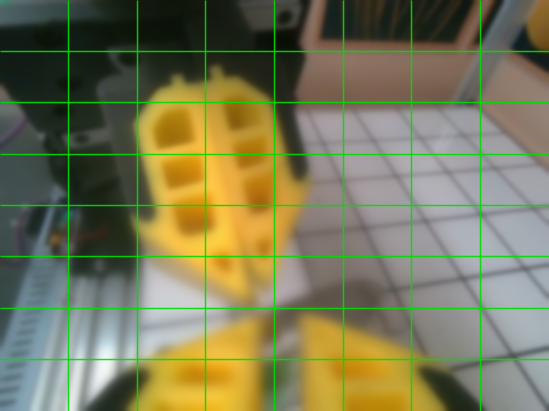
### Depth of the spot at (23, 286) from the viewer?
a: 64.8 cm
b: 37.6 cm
b

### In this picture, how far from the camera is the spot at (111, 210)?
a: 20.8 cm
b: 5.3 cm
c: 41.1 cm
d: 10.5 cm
c

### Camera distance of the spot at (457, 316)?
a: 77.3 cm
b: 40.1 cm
b

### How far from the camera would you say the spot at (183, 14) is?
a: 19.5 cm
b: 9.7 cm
b

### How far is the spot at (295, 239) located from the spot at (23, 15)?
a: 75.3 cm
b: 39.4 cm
b

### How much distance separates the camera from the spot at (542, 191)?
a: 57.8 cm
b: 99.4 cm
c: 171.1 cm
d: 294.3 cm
a

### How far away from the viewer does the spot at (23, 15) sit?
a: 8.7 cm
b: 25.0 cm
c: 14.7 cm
a

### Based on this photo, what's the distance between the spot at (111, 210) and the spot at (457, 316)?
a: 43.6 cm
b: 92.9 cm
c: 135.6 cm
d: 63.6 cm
a

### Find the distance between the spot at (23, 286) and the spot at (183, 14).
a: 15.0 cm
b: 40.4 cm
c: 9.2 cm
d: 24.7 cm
b

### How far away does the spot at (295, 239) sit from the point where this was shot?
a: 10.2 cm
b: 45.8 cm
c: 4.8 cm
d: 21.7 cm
b

